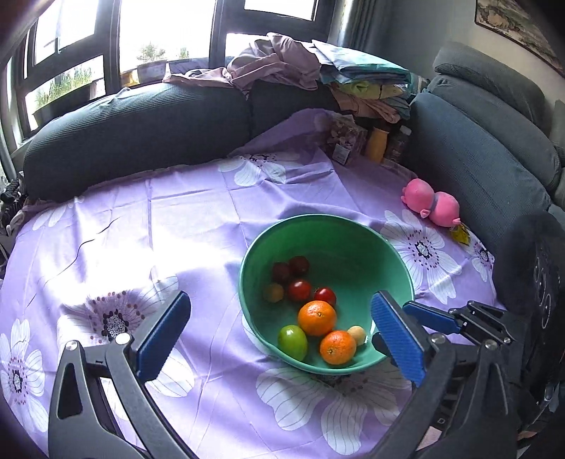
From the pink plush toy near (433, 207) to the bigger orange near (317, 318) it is forty-four centimetres.
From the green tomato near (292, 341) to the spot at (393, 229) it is thirty-one centimetres.
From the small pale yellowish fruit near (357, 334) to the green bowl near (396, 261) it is eleven centimetres.
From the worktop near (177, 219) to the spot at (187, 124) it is twenty-seven centimetres.
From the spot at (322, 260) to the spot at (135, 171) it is forty-nine centimetres.
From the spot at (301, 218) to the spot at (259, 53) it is fifty centimetres.
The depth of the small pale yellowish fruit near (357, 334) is twenty-three centimetres.
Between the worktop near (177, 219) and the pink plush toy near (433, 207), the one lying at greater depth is the pink plush toy.
